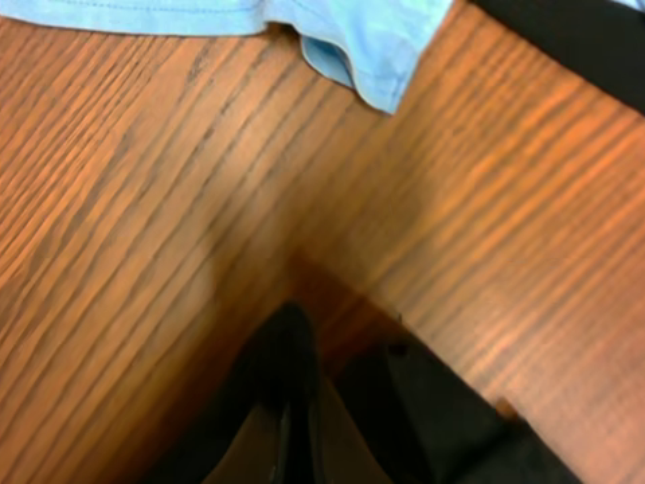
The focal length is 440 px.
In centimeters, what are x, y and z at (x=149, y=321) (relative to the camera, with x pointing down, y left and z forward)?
(3.6, 7.7, 19.1)

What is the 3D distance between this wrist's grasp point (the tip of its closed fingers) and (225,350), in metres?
0.11

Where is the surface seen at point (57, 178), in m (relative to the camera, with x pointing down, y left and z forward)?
(-0.027, 0.113, 0.178)

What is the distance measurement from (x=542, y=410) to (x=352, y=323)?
102mm

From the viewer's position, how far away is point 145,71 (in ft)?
0.57

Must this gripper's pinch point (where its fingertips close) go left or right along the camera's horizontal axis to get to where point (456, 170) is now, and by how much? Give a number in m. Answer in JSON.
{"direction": "right", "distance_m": 0.062}

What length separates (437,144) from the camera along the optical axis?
187 millimetres

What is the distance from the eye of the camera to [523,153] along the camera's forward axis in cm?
19.0

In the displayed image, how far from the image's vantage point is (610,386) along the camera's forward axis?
212 mm

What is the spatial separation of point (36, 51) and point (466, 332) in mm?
220

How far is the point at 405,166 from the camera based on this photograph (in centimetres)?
18.7

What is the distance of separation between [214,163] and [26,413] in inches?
5.78

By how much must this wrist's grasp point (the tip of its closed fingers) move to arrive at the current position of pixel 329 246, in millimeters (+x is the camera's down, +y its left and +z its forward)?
(-32, -8, 96)

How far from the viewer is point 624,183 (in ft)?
0.64

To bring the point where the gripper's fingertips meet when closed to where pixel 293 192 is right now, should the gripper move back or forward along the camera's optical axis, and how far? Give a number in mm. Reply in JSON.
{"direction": "forward", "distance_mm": 91}

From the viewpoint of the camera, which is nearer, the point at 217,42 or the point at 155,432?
the point at 217,42

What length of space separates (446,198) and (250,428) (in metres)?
0.15

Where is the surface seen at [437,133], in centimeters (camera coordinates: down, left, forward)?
(-4.6, -4.8, 18.6)

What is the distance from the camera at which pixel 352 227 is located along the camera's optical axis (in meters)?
0.19

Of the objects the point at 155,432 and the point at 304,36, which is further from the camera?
the point at 155,432

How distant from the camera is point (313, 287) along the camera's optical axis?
193 mm

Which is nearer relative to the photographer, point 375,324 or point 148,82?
point 148,82

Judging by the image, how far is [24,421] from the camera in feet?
0.64

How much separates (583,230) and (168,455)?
0.22 metres
